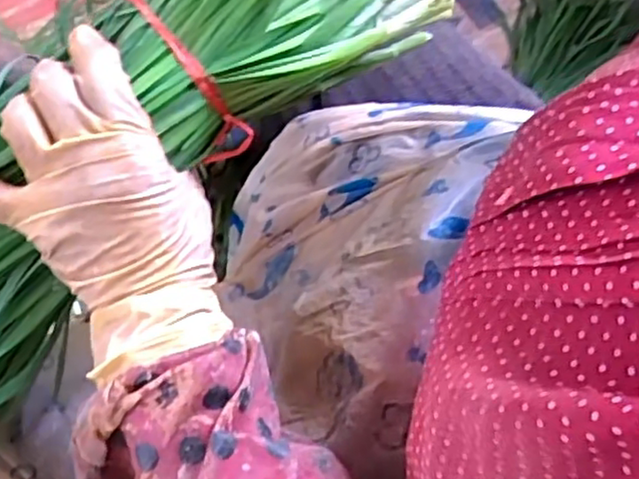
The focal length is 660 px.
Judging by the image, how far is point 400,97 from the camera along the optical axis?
490 mm

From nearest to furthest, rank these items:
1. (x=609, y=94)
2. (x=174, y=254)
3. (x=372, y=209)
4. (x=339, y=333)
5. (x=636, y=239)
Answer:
(x=636, y=239) → (x=609, y=94) → (x=174, y=254) → (x=339, y=333) → (x=372, y=209)

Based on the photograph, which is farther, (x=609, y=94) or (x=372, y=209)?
(x=372, y=209)

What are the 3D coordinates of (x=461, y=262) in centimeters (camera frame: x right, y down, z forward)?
(5.7, 1.0, 28.4)

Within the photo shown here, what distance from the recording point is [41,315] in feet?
1.047

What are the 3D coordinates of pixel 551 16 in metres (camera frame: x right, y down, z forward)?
(0.323, -0.315, 1.028)

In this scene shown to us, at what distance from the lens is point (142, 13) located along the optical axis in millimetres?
306

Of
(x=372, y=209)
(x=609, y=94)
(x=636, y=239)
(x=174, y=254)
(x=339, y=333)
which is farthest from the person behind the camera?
(x=372, y=209)

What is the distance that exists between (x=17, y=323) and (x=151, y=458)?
11.7 cm

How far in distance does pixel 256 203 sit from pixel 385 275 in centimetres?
22.5

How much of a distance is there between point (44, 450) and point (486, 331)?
293 mm

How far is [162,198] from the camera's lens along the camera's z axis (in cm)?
28.5

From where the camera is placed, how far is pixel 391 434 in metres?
0.312

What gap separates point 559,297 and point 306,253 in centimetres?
23.3

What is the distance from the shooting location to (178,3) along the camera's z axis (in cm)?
30.0

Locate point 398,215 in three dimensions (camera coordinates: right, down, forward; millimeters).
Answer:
(41, -12, 380)

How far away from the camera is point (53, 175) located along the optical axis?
277 mm

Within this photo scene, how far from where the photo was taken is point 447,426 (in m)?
0.231

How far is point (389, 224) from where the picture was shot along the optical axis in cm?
38.6

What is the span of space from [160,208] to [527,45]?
84.7 centimetres

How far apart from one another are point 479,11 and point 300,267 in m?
0.753

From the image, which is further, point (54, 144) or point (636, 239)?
point (54, 144)

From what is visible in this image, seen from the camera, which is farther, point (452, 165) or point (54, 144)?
point (452, 165)
